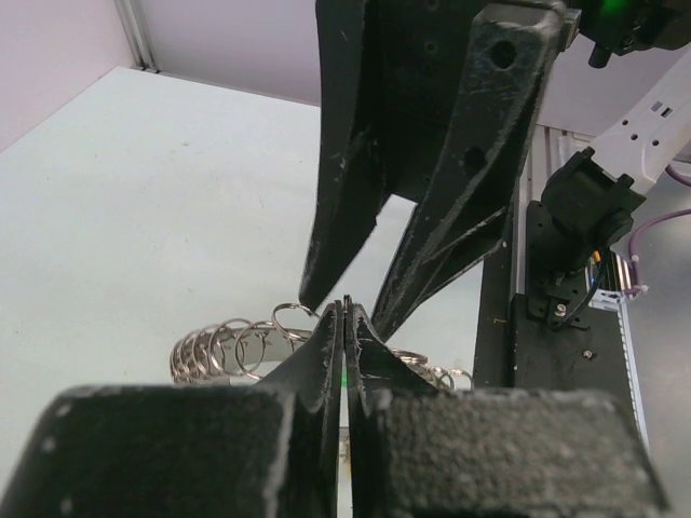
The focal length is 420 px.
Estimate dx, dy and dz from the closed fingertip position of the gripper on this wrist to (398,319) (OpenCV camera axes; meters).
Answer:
(0.022, 0.006, 0.022)

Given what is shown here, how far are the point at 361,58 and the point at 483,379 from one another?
366 mm

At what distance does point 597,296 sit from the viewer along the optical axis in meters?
0.497

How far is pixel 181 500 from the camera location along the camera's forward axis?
0.097 ft

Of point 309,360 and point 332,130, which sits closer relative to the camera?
point 309,360

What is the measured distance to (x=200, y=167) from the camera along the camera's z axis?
0.619 meters

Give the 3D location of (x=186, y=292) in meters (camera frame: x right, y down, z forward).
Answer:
(-0.184, 0.035, 0.476)

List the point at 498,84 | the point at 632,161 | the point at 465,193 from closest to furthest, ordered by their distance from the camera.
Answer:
the point at 498,84
the point at 465,193
the point at 632,161

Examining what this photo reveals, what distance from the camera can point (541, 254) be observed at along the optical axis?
0.515 m

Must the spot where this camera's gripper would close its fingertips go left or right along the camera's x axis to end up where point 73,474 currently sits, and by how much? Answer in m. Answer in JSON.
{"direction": "left", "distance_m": 0.018}

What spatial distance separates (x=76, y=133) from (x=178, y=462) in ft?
2.560

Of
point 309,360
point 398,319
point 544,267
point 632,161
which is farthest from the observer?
point 544,267

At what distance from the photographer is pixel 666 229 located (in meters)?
0.583

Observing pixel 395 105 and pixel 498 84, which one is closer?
pixel 498 84

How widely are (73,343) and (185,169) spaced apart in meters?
0.290

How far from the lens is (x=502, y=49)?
123 millimetres

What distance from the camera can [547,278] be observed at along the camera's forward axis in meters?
0.499

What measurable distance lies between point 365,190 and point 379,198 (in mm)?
17

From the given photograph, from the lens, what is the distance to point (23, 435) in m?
0.369

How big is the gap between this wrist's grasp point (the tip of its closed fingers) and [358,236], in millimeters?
56

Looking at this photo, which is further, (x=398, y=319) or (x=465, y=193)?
(x=398, y=319)

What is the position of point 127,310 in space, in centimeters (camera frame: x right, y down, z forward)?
(-24.1, 5.2, 45.7)

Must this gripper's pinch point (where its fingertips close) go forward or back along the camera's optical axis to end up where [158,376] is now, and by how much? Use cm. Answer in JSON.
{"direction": "forward", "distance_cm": 26.2}

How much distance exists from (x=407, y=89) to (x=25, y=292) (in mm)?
495

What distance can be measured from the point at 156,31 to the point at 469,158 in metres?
0.879

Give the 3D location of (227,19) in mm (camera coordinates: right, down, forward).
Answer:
(-218, -433, 746)

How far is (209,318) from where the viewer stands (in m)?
0.455
